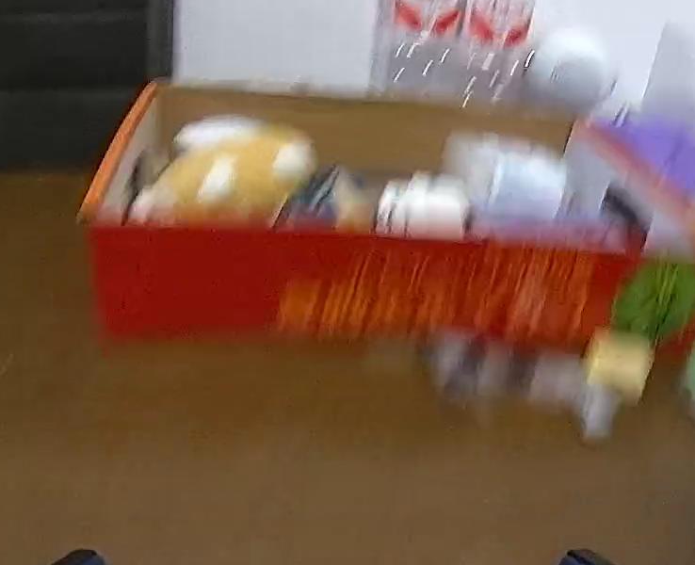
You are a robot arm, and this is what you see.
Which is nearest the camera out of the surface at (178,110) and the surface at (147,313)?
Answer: the surface at (147,313)
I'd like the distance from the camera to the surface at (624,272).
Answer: roughly 33.8 cm
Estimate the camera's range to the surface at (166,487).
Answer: roughly 25.2 cm
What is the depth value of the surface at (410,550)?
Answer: roughly 23.8 cm
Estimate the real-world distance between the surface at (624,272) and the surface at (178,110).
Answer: roughly 31.9 cm
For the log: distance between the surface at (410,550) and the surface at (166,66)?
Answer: roughly 44.4 cm
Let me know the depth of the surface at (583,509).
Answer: roughly 26.4 cm
